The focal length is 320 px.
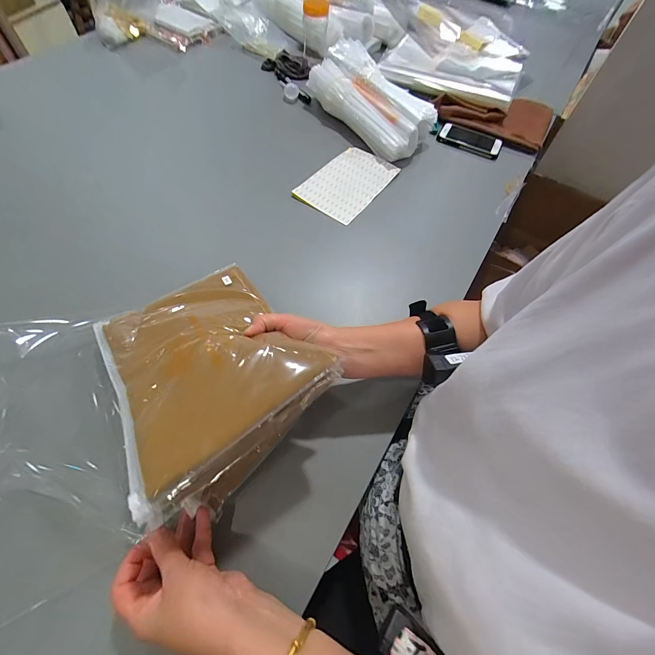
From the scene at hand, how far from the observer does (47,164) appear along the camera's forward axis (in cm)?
75.8

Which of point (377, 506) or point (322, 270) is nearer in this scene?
point (377, 506)

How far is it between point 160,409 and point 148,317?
0.523 feet

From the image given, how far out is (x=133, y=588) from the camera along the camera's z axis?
0.930ft

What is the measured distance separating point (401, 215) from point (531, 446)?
2.128 ft

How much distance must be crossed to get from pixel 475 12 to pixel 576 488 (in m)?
1.443

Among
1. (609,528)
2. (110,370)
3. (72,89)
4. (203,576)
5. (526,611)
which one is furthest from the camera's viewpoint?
(72,89)

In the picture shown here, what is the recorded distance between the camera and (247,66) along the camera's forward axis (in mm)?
788

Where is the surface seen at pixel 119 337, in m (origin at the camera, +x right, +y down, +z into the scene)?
(-0.260, 0.012, 0.404)

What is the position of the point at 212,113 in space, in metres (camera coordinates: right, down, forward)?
(-0.275, -0.510, 0.769)

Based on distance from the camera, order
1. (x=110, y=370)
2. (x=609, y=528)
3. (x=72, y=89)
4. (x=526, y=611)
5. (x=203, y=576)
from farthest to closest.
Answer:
1. (x=72, y=89)
2. (x=110, y=370)
3. (x=203, y=576)
4. (x=526, y=611)
5. (x=609, y=528)

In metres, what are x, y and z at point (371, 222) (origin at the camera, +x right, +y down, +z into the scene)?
(0.106, -0.254, 0.780)

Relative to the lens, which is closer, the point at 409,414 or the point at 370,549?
the point at 370,549

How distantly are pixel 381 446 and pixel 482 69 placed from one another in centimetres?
102.5

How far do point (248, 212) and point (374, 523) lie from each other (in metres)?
0.838

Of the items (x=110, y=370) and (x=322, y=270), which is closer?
(x=110, y=370)

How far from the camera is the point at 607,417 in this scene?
0.551 feet

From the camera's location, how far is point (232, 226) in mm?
953

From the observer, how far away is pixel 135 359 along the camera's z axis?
36.8 centimetres

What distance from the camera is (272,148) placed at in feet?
2.589

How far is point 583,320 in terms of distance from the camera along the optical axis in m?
0.198

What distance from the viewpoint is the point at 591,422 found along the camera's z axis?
0.174 metres

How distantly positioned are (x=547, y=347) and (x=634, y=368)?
0.048 meters
